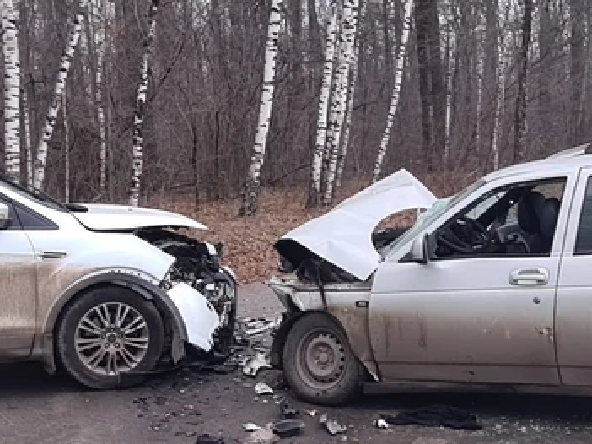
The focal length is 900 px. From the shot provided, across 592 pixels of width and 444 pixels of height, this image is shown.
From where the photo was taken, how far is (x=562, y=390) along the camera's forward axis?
16.4 feet

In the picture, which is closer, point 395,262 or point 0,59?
point 395,262

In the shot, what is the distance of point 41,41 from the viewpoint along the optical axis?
17525mm

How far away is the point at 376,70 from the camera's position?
23.6m

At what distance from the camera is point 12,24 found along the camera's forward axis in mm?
11679

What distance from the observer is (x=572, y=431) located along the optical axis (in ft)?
16.4

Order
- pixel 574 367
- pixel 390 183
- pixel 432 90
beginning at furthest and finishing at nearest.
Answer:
pixel 432 90
pixel 390 183
pixel 574 367

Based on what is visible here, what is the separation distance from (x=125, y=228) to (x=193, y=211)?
1213 cm

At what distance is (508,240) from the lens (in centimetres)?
544

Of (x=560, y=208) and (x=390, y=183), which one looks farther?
(x=390, y=183)

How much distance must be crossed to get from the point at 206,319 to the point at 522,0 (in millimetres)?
18050

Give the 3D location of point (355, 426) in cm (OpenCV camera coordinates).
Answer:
(33, 116, 514)

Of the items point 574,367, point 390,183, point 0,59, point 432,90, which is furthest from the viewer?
point 432,90

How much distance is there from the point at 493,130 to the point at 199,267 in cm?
1617

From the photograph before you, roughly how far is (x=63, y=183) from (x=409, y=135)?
9.41 metres

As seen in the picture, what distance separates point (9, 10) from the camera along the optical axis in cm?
1168

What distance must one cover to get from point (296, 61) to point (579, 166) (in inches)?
640

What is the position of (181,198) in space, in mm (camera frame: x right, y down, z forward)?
(-2550, -522, 19742)

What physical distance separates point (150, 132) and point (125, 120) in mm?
1190

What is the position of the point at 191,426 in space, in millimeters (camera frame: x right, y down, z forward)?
(-607, 1178, 5153)

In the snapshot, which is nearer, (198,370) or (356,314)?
(356,314)

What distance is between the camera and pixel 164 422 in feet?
17.1

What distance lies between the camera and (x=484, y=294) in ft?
16.3
